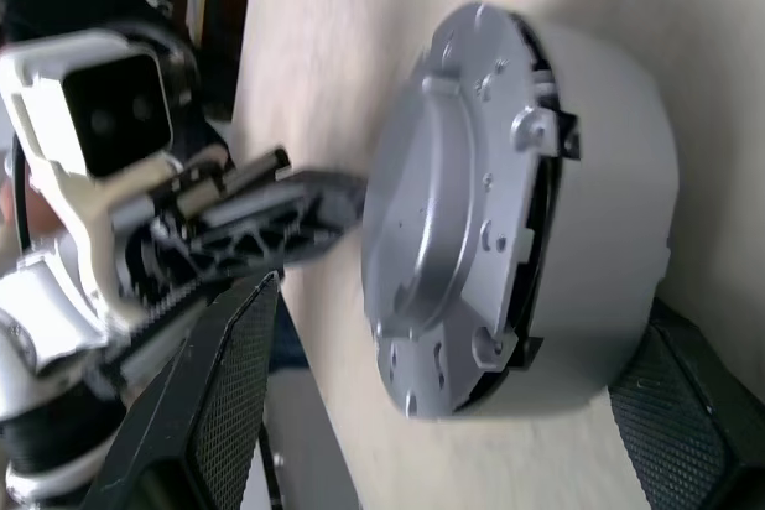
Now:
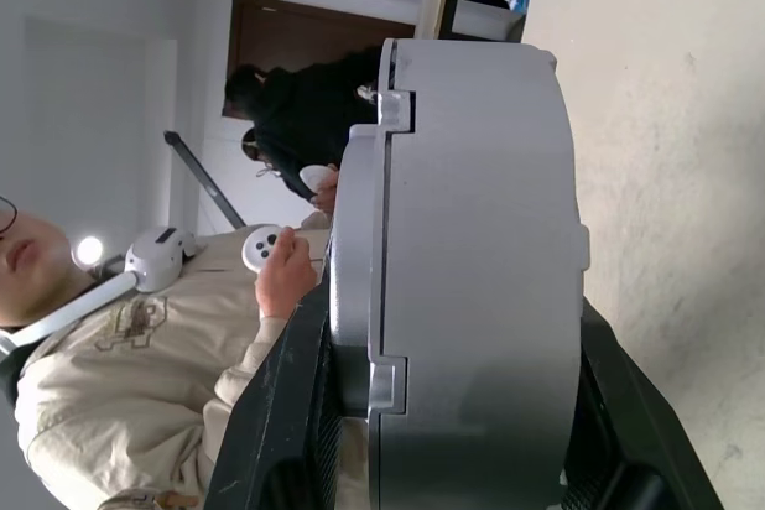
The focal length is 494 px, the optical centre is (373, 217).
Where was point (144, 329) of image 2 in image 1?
out of view
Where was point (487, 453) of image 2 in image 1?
on the gripper
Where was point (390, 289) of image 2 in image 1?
moved
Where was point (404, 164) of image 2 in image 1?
moved
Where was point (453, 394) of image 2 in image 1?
moved
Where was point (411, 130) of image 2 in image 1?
moved
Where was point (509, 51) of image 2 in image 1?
moved
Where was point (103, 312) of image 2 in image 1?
out of view
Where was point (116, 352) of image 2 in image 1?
out of view
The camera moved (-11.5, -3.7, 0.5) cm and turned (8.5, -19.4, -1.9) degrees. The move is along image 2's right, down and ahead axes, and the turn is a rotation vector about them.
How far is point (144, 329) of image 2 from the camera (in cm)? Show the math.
Same point in image 1: out of view, so can't triangulate
Depth ≈ 62.3 cm
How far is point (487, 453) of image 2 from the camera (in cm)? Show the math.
Same point in image 1: it moves with the camera, so can't triangulate
Depth ≈ 6.3 cm
